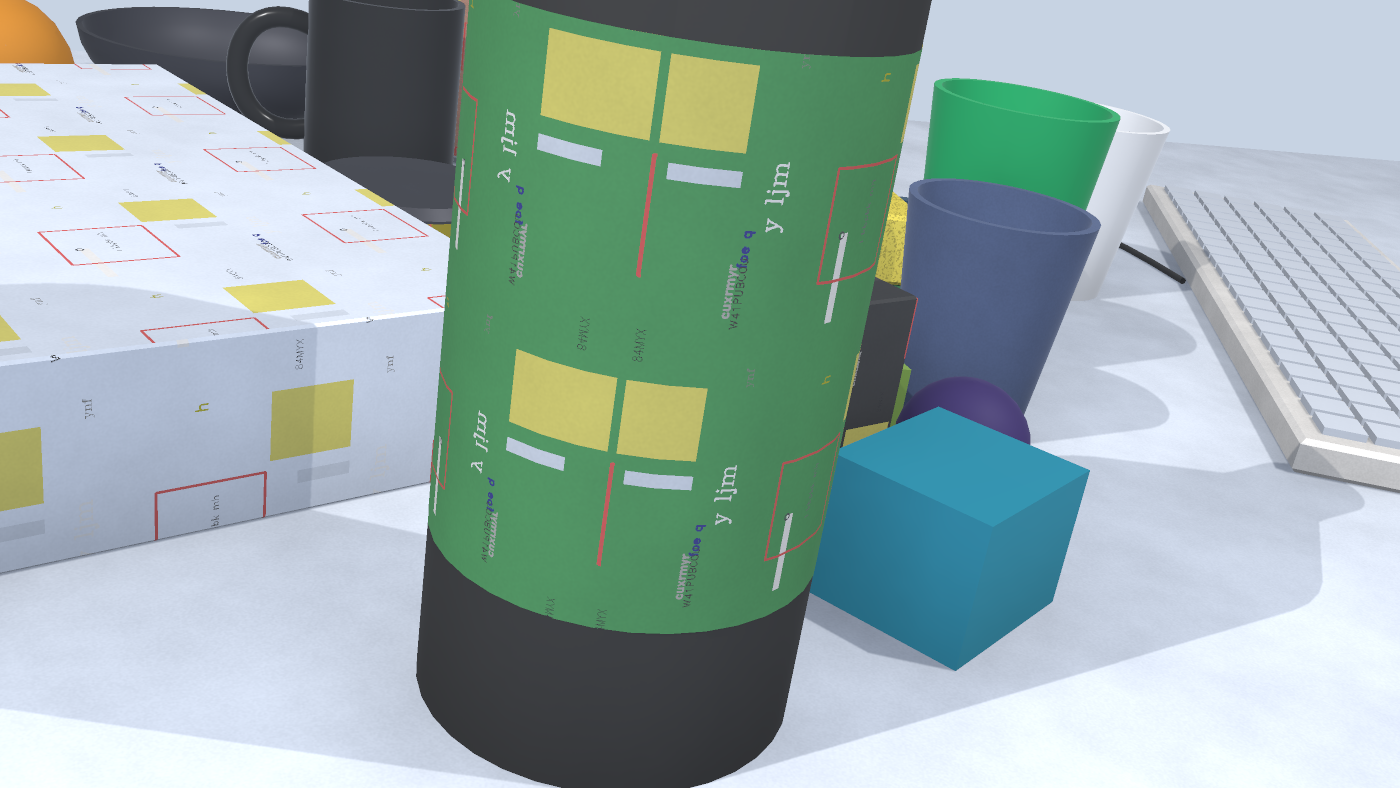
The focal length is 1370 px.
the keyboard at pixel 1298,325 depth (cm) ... 62.9
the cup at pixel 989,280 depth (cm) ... 45.2
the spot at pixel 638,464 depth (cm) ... 25.6
